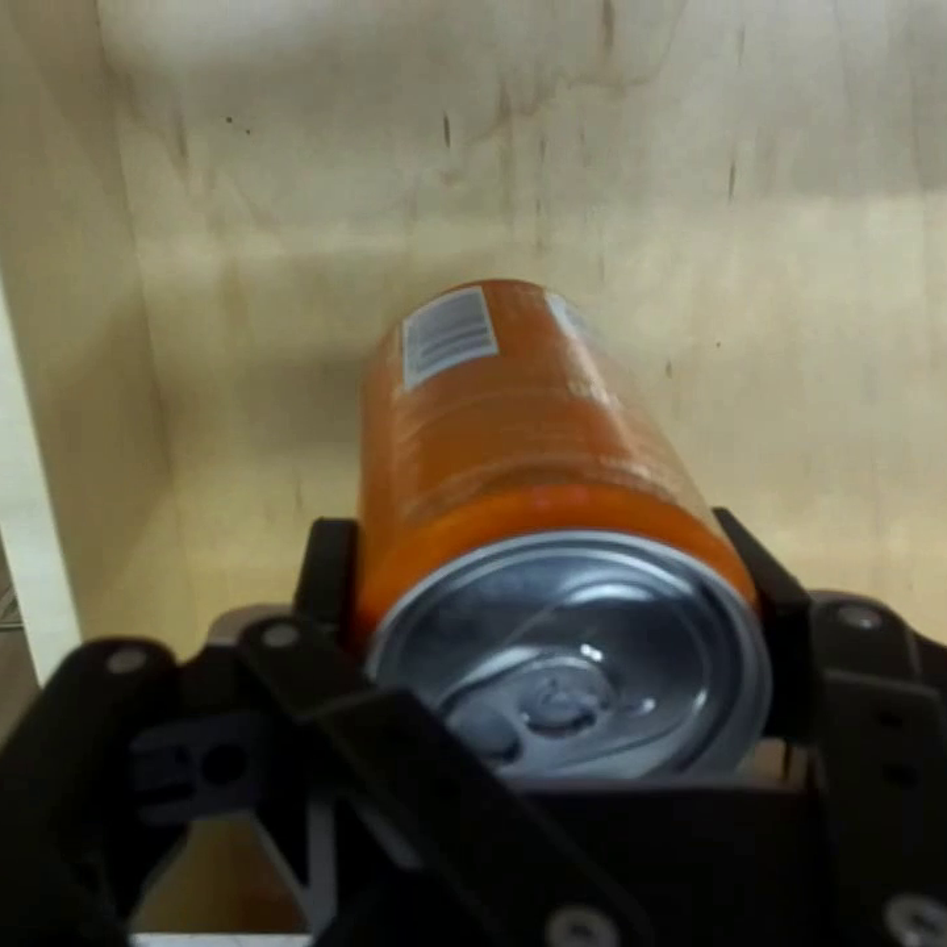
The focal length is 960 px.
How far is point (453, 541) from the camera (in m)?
0.13
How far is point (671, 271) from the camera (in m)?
0.26
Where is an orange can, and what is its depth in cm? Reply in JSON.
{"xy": [553, 609], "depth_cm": 13.0}
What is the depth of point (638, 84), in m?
0.24
